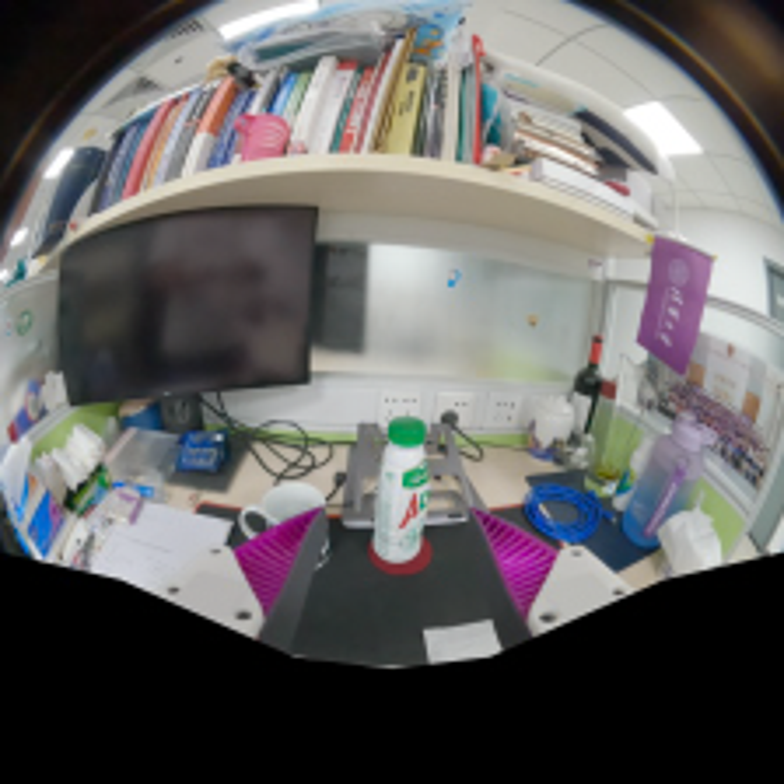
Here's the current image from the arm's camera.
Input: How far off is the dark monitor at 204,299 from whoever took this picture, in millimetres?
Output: roughly 420 mm
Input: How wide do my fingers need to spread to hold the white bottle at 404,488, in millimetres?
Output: roughly 54 mm
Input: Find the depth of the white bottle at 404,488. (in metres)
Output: roughly 0.318 m
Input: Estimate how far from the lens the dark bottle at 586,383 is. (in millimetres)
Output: roughly 580 mm
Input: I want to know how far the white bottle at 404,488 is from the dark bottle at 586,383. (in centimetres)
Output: roughly 50.5 cm
